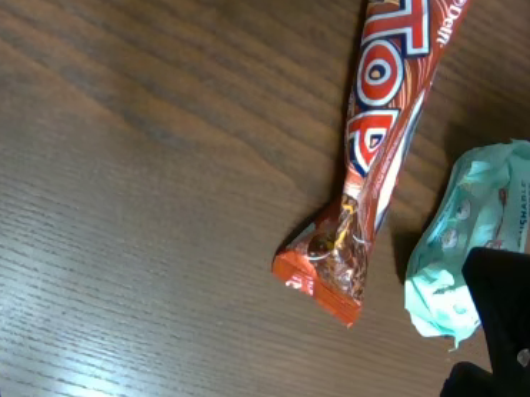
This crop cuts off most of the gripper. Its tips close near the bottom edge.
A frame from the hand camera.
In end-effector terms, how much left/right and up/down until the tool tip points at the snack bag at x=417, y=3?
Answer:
That's 3.6 inches to the right and 2.8 inches up.
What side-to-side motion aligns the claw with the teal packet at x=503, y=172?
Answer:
Estimate: 5.8 inches to the right.
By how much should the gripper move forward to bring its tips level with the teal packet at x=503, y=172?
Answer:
6.1 inches in the pointing direction.
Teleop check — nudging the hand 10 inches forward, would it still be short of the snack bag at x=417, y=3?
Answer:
No.
